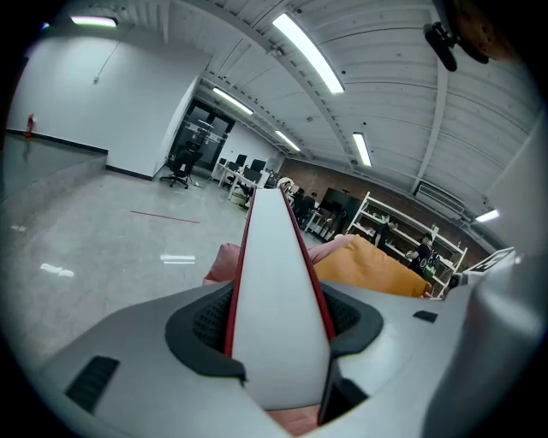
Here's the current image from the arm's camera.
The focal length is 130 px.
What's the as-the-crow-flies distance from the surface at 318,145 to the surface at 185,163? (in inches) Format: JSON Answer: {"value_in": 158.7}
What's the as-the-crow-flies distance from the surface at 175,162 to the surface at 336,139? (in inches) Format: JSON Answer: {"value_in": 142.1}
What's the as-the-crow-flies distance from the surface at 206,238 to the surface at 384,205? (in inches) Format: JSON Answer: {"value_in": 151.0}
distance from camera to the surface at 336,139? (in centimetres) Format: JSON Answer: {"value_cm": 265.1}
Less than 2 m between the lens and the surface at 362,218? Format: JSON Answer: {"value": false}
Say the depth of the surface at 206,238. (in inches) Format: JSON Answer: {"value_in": 57.6}
